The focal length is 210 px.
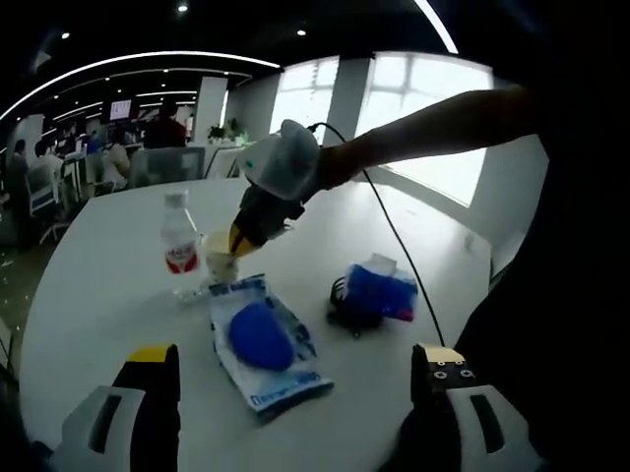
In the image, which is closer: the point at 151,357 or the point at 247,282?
the point at 151,357

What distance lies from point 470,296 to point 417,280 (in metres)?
0.175

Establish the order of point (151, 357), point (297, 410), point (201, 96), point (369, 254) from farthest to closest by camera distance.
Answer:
point (201, 96)
point (369, 254)
point (297, 410)
point (151, 357)

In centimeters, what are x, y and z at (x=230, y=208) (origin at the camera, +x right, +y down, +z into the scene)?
(-22.6, -12.1, 60.1)

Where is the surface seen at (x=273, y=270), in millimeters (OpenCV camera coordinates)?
(-61, 42, 396)

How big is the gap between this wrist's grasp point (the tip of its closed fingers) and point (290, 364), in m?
0.147

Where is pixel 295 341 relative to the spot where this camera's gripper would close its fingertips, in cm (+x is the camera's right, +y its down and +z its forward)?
(-1.0, 7.7, 14.3)

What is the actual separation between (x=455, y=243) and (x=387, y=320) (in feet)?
2.041

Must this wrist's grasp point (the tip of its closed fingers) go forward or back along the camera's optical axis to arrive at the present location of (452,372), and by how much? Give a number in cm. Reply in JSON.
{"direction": "back", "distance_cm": 6.2}

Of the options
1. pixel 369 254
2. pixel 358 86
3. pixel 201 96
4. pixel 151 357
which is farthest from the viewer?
pixel 201 96

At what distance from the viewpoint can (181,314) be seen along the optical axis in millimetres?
273

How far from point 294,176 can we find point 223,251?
17.3cm

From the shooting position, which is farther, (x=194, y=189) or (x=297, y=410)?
(x=194, y=189)

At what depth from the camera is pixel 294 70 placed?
2.859 metres

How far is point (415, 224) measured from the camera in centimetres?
76.4

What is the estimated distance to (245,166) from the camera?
0.215 meters

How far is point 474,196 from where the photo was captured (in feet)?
4.689

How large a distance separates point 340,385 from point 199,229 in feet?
1.514

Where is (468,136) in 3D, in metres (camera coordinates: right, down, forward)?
(0.203, -0.140, 0.171)

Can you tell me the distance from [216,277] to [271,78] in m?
4.804

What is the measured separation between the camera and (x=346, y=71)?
2086 mm

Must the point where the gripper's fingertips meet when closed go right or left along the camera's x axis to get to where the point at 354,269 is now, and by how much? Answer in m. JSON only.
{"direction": "right", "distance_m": 0.085}

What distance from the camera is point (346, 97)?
7.436 ft

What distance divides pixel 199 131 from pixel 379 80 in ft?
13.486

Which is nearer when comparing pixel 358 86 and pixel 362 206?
pixel 362 206

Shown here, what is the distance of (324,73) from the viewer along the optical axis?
2.427 m

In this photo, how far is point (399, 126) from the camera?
222 millimetres
